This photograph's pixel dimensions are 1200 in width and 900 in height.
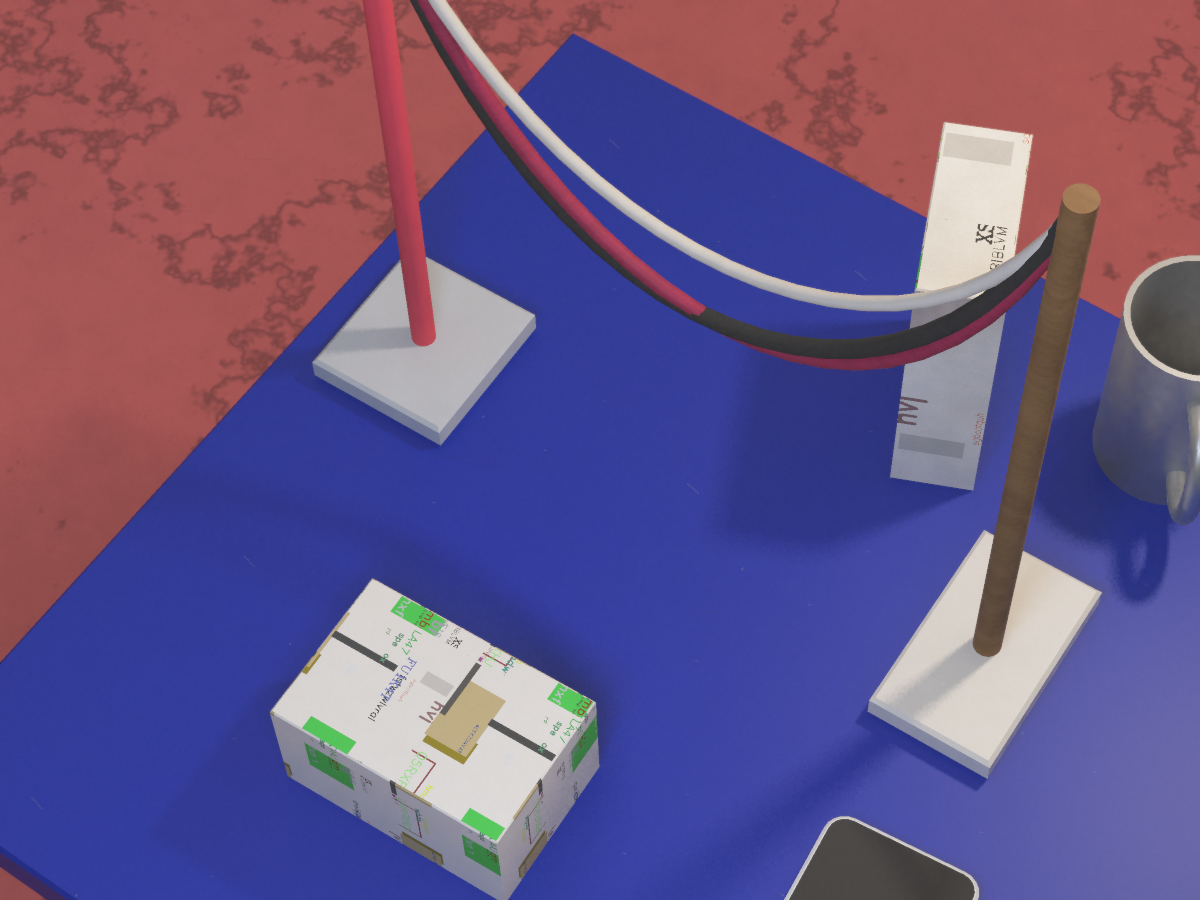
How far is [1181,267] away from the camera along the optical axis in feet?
4.003

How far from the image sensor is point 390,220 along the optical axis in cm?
212.5

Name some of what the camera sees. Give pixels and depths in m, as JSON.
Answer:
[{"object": "box", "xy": [438, 739], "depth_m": 1.142}]

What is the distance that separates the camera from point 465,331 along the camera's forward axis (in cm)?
131.5

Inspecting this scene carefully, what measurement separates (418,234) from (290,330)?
848 millimetres

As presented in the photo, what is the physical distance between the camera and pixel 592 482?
128.5cm

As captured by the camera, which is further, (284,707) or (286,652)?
(286,652)

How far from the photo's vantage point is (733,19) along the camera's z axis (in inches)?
87.73

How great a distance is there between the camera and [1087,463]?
1.284 metres

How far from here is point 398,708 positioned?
1.150 meters

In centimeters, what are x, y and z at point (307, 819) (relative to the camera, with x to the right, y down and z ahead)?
(-13.0, 16.5, 119.5)

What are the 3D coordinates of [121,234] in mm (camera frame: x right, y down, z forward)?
(-379, -171, 2124)

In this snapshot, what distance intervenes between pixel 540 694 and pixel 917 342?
0.231 m

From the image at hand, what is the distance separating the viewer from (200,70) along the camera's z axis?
7.258 feet

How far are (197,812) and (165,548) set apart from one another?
0.139m

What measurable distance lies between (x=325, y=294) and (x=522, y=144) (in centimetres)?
98.2

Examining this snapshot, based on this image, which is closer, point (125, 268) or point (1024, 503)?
point (1024, 503)

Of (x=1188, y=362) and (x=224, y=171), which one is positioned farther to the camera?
(x=224, y=171)
